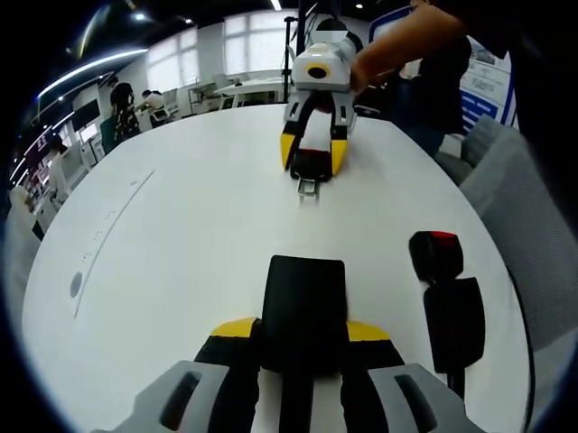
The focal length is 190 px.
1. Tell me the distance from the camera to pixel [409, 289]. In centimeters, please.
14.0 cm.
2. Next: pixel [149, 253] or pixel [424, 212], which is closer to the camera?
Pixel [149, 253] is nearer.
3. Looking at this photo, what's the depth of pixel [353, 317] (centimeters)?
Close to 12.8 cm.
4. depth from camera for pixel [382, 304]
In centimeters, please.
Estimated at 13.3 cm.
5. Estimate the distance from the camera to pixel [229, 153]. In centimeters, please.
Around 29.5 cm.
